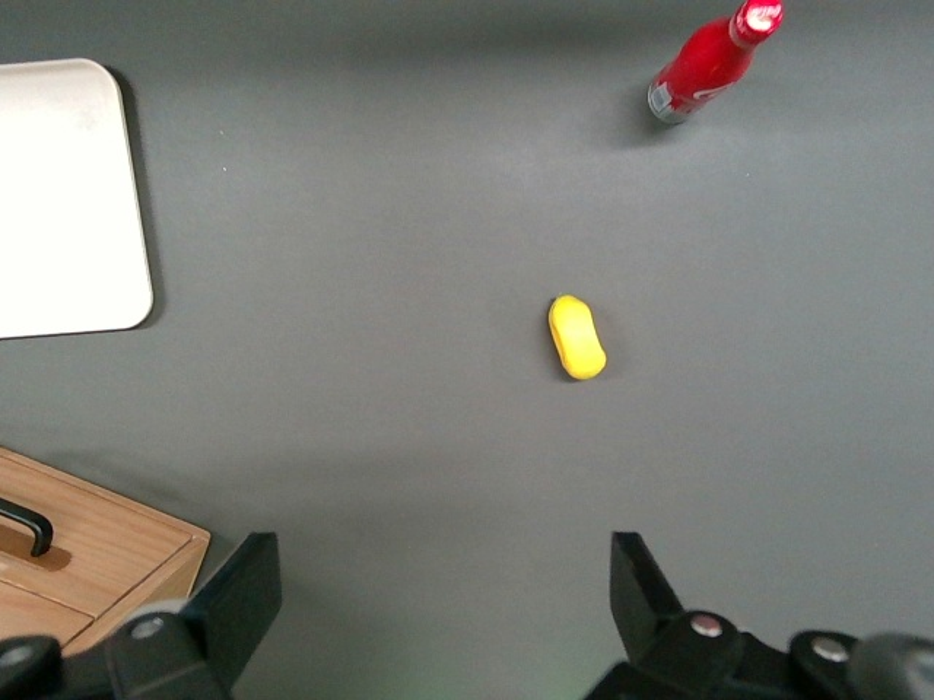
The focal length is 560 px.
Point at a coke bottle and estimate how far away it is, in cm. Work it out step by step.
Position in the image: (712, 64)
Endpoints: (693, 34), (739, 79)
Size in the image = √((739 - 693)² + (79 - 34)²) = 64 px
Actual size ≈ 5.0 cm
Depth = focal length × actual size / size in the image = 560 × 5.0 / 64 = 43.8 cm
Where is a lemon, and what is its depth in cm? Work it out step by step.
Position in the image: (578, 337)
Endpoints: (561, 295), (589, 378)
Size in the image = √((589 - 561)² + (378 - 295)²) = 88 px
Actual size ≈ 8.5 cm
Depth = focal length × actual size / size in the image = 560 × 8.5 / 88 = 54.1 cm
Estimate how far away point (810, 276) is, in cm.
57.3
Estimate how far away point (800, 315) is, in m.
0.579
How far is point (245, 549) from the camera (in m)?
0.131
